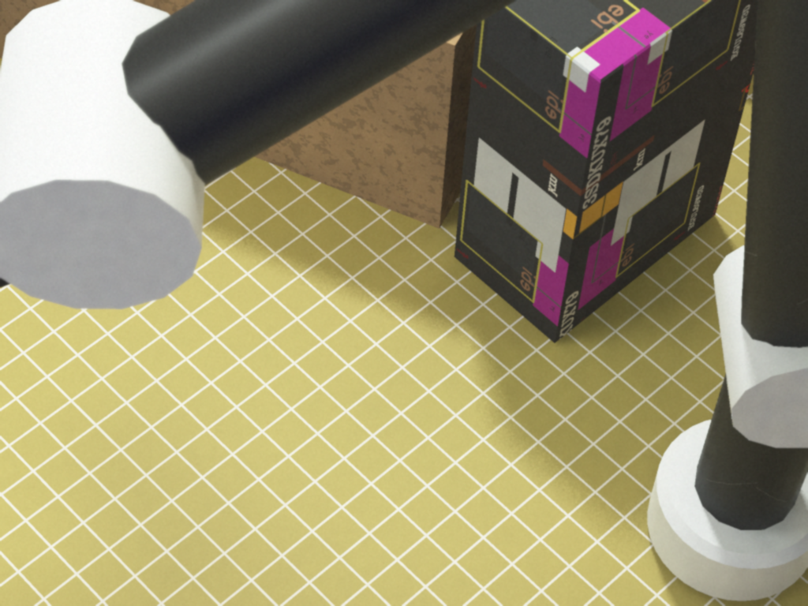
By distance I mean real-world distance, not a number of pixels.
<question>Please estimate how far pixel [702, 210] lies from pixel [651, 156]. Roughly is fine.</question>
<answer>4 inches</answer>
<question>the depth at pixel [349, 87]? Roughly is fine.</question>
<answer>19 inches</answer>
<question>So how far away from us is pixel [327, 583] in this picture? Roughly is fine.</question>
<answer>31 inches</answer>
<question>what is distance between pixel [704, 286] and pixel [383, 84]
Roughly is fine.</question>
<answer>7 inches</answer>
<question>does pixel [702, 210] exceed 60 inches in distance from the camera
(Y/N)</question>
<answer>N</answer>
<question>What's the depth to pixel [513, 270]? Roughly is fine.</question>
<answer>33 inches</answer>
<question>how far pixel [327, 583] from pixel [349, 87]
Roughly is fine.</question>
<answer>14 inches</answer>
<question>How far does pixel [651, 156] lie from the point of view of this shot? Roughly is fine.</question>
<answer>32 inches</answer>
